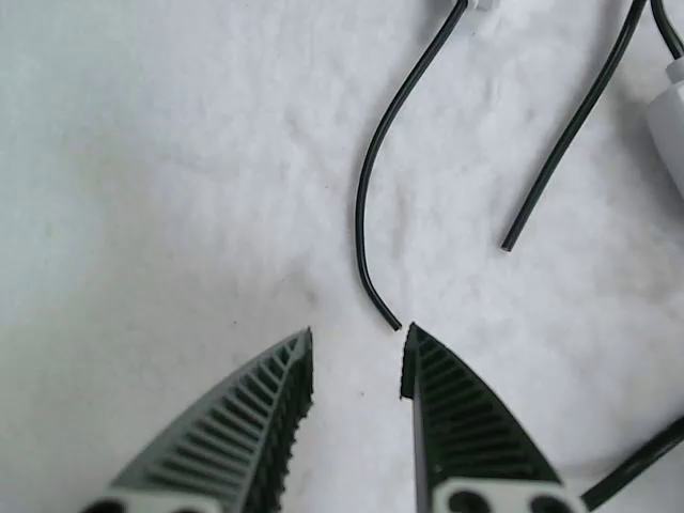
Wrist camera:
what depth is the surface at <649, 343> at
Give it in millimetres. I'd say 158 millimetres.
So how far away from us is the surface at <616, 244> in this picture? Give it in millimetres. Its depth is about 164 millimetres.
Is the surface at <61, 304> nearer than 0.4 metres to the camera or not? yes
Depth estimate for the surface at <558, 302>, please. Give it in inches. About 6.5 inches from the camera.
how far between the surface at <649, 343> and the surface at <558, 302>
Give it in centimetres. ~3.0 centimetres
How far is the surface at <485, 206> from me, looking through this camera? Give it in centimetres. It's 17.3 centimetres away.
